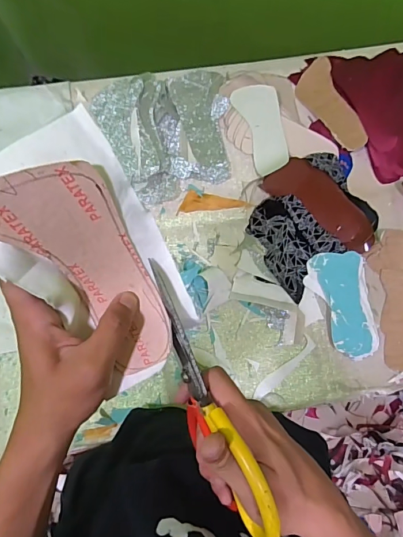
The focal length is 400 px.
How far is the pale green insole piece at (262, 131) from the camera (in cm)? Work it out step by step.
Opposite edges: (249, 85), (280, 168)
Physical span: about 14.9 cm
Span in pixels = sqrt((280 - 249)^2 + (168 - 85)^2) = 89 px
Distance = focal length * physical span / span in pixels = 400 * 14.9 / 89 = 67.0 cm
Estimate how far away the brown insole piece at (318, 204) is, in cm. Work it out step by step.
Opposite edges: (271, 173), (373, 244)
Physical span: about 20.3 cm
Span in pixels = sqrt((373 - 271)^2 + (244 - 173)^2) = 124 px
Distance = focal length * physical span / span in pixels = 400 * 20.3 / 124 = 65.5 cm
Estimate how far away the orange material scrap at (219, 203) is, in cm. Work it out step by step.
Opposite edges: (177, 211), (252, 205)
Physical span: about 12.7 cm
Span in pixels = sqrt((252 - 177)^2 + (211 - 205)^2) = 75 px
Distance = focal length * physical span / span in pixels = 400 * 12.7 / 75 = 67.7 cm
